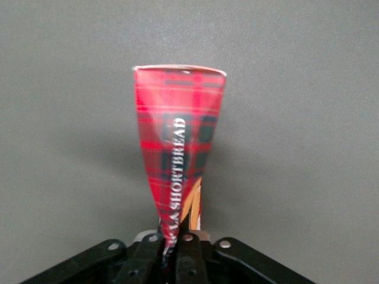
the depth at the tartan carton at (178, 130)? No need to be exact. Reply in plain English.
The tartan carton at (178, 130) is at a depth of 104 mm.
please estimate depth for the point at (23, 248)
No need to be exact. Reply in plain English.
The point at (23, 248) has a depth from the camera of 239 mm.
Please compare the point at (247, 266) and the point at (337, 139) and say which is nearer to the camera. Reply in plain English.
Comparing the point at (247, 266) and the point at (337, 139), the smaller distance from the camera belongs to the point at (247, 266).
